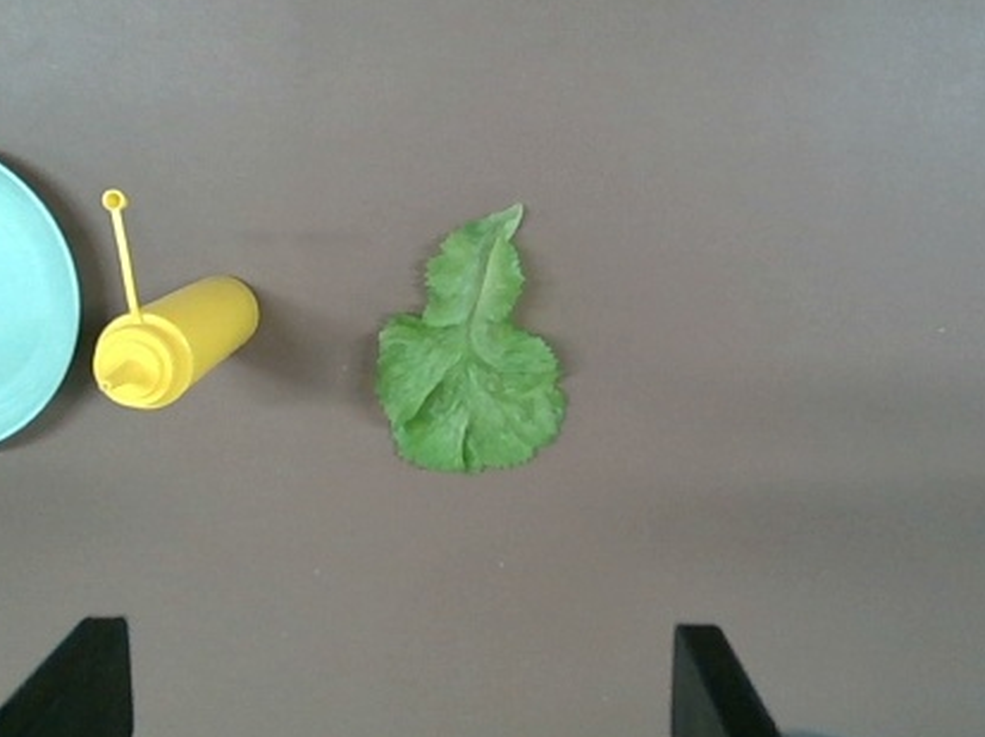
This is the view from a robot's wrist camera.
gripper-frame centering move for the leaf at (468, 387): right: 1.3 centimetres; down: 3.7 centimetres
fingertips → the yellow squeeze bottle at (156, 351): 30.2 centimetres
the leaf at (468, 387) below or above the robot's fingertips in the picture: above
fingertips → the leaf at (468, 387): 41.2 centimetres
